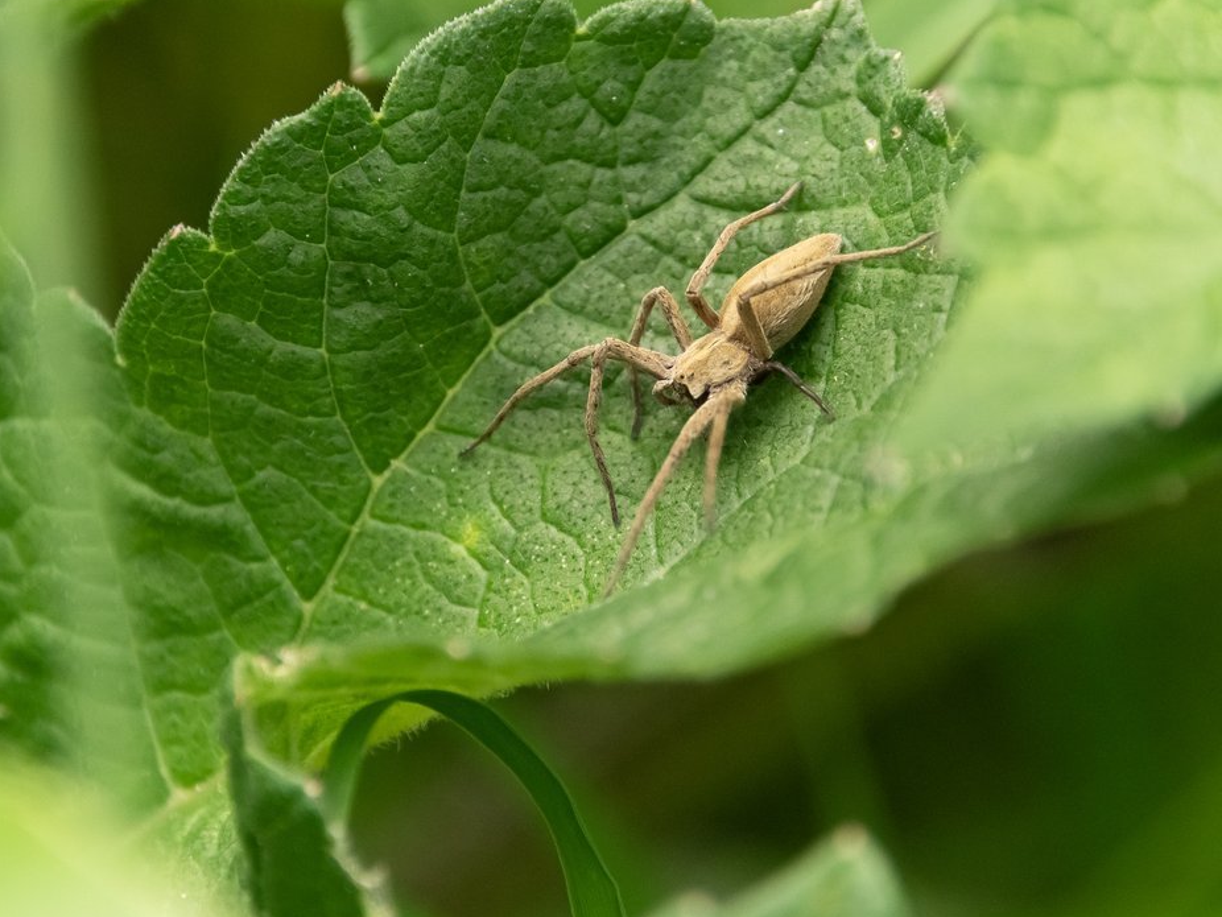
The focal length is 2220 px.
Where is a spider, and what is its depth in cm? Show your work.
Location: (706, 355)
Edges: (595, 462), (934, 235)
Apparent size = sqrt((934 - 595)^2 + (462 - 235)^2) = 408 px
True size: about 2.4 cm
Depth = focal length * true size / apparent size = 2220 * 2.4 / 408 = 13.1 cm
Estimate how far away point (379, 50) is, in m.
0.145
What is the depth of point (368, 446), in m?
0.128
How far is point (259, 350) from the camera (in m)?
0.129
